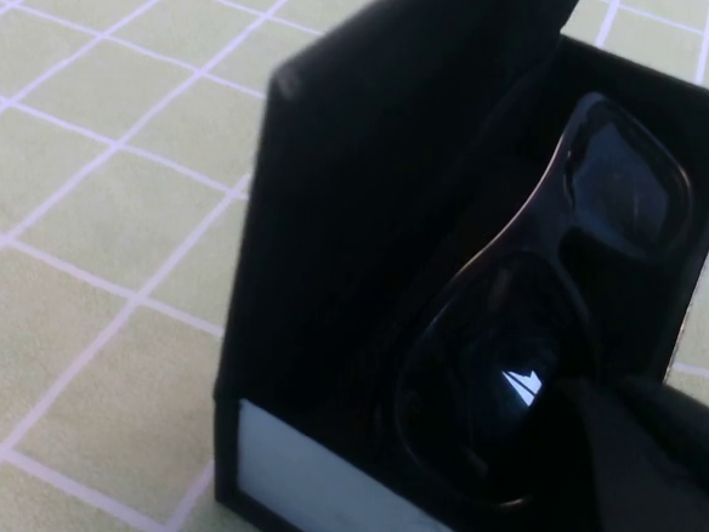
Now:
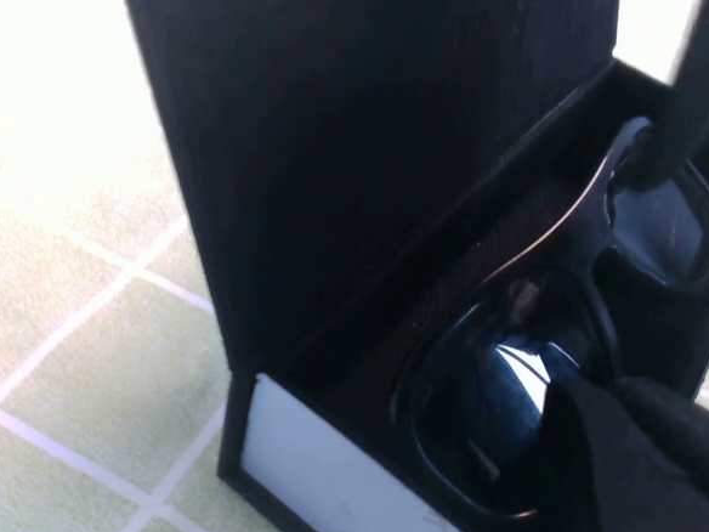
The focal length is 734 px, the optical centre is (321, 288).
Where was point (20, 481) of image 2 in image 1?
[38, 521]
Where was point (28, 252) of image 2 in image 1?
[35, 292]
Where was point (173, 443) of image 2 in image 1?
[184, 472]
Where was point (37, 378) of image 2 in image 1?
[49, 417]
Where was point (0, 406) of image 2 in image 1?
[15, 448]
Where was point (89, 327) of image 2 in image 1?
[97, 362]
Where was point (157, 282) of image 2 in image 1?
[161, 311]
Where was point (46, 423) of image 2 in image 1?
[60, 461]
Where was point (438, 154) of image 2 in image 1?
[423, 162]
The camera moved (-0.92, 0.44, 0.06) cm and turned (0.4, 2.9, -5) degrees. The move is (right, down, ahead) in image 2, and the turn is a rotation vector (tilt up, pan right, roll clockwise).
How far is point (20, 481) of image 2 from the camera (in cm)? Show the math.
Match in image 1: (38, 521)
Lens distortion: small
Corrected for the turn = (38, 521) rotated by (-0.4, -2.9, 5) degrees = (-26, 504)
Disparity in x = -26 - 20 = -46 px
Pixels from centre = -26 - 321 = -347 px
Depth = (focal length · move right - pixels from centre · move ahead) / disparity = (734 · (-0.92) - (-347) · 0.06) / (-46) = (-675.28 - (-20.82)) / (-46) = -654.46 / (-46) = 14.2 cm
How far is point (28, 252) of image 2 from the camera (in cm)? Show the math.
Match in image 1: (35, 292)
Lens distortion: small
Corrected for the turn = (35, 292) rotated by (-0.4, -2.9, 5) degrees = (-8, 270)
Disparity in x = -8 - 28 = -36 px
Pixels from centre = -8 - 321 = -329 px
Depth = (focal length · move right - pixels from centre · move ahead) / disparity = (734 · (-0.92) - (-329) · 0.06) / (-36) = (-675.28 - (-19.74)) / (-36) = -655.54 / (-36) = 18.2 cm
